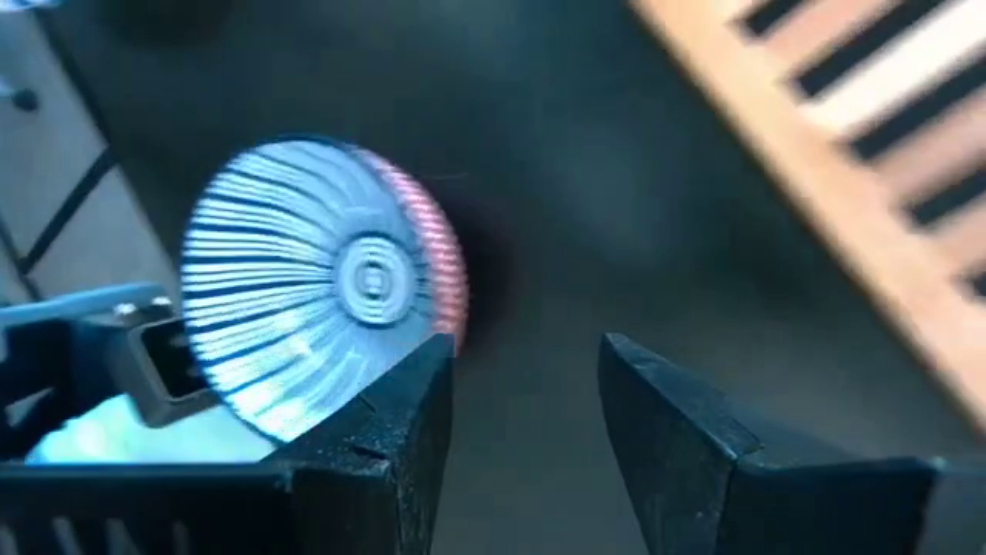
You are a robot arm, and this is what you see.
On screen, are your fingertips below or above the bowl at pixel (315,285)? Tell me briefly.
The fingertips appear below the bowl at pixel (315,285) in the shot.

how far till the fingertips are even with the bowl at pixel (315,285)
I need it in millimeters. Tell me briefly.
108 mm from the fingertips.

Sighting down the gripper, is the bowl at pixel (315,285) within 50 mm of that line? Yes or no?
No

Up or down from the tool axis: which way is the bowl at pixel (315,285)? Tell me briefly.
Move the gripper down.

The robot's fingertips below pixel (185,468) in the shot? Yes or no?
No.

